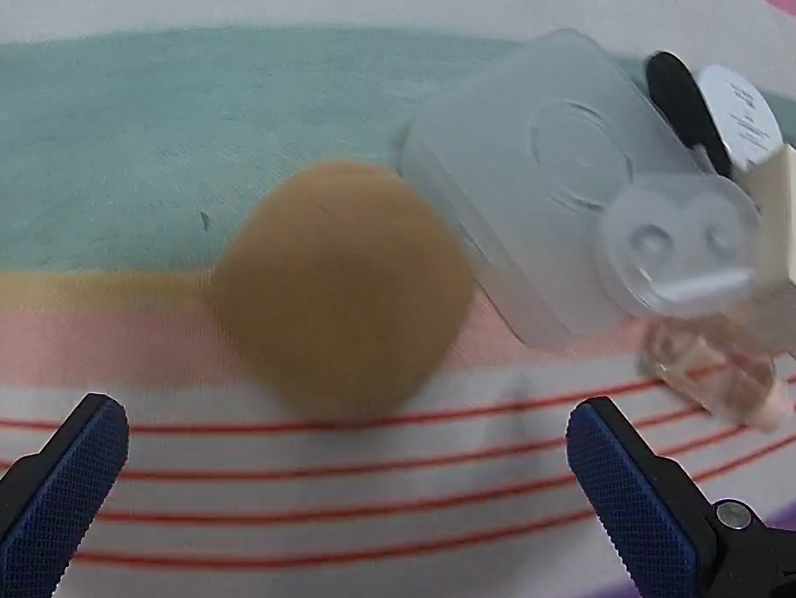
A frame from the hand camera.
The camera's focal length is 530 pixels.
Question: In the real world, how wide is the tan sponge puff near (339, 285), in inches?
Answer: About 2.5 in across.

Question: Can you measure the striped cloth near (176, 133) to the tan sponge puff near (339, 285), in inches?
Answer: About 2.8 in.

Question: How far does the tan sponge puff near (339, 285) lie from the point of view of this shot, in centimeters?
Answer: Roughly 12.9 cm from the viewpoint.

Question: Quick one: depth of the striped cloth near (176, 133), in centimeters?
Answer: Its depth is about 15.3 cm.

